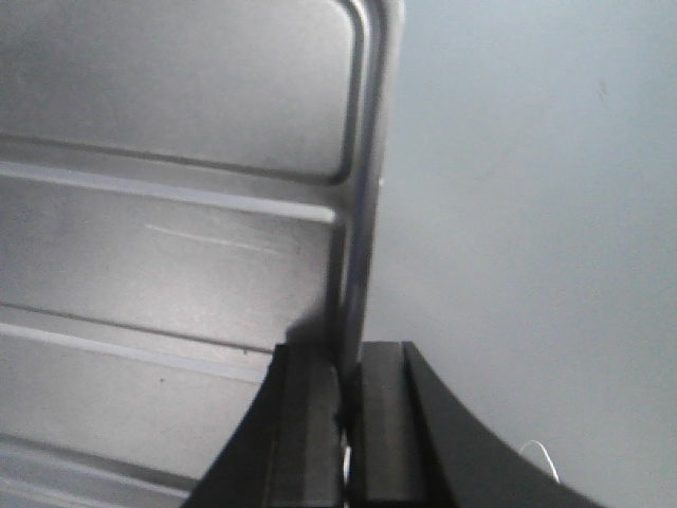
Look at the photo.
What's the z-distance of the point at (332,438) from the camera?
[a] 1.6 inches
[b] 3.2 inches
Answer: [b]
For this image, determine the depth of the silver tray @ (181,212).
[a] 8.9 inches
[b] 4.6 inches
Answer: [b]
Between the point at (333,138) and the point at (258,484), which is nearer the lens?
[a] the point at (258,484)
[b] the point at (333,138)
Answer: [a]
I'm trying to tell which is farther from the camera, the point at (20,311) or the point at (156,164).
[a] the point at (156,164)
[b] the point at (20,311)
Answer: [b]
